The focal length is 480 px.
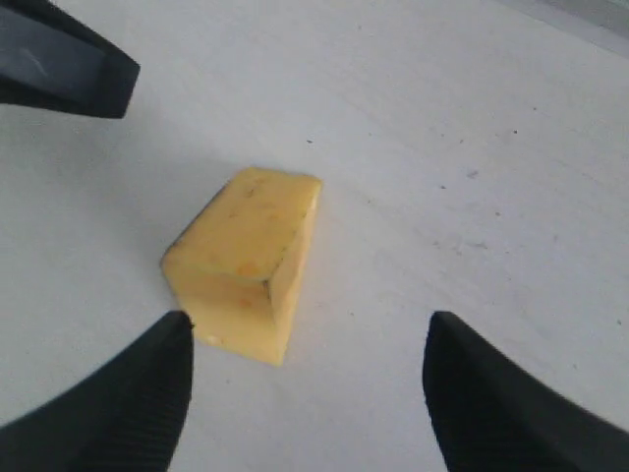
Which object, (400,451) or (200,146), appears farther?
(200,146)

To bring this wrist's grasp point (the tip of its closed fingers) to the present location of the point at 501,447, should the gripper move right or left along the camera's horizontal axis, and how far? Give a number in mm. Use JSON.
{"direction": "right", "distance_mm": 30}

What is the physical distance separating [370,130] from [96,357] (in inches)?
5.38

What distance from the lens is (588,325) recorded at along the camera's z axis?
16.1 centimetres

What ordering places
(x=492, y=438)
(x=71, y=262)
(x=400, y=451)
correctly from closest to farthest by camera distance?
(x=492, y=438)
(x=400, y=451)
(x=71, y=262)

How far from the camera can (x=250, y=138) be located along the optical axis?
0.681 feet

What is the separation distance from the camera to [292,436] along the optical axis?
0.160 metres

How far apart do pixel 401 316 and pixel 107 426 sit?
11.8cm

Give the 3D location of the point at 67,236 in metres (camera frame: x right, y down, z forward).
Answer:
(-0.101, 0.009, 0.201)

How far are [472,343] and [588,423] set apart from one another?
1.10 inches

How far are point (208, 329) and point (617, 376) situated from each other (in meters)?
0.132

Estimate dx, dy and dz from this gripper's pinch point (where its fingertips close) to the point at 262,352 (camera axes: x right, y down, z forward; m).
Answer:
(-0.016, 0.014, 0.042)

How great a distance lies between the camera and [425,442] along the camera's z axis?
0.154 metres

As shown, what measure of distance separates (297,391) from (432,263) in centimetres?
6.6

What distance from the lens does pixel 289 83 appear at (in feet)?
0.709

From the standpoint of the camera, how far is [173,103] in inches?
8.67

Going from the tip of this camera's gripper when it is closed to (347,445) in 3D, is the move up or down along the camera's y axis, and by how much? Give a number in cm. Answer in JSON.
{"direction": "down", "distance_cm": 4.2}

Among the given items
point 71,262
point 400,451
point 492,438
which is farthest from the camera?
point 71,262

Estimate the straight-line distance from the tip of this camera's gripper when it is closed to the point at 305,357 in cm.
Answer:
5.2

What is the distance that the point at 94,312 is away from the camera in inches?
7.31

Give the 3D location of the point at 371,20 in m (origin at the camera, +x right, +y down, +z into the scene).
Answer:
(0.027, -0.089, 0.223)

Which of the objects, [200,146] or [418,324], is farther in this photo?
[200,146]

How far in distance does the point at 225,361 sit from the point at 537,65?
170 millimetres

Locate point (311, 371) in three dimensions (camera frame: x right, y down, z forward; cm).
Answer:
(-0.1, 5.4, 16.7)

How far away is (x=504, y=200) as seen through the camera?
181 millimetres

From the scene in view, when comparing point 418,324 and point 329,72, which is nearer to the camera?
point 418,324

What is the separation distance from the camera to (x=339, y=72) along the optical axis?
0.704 ft
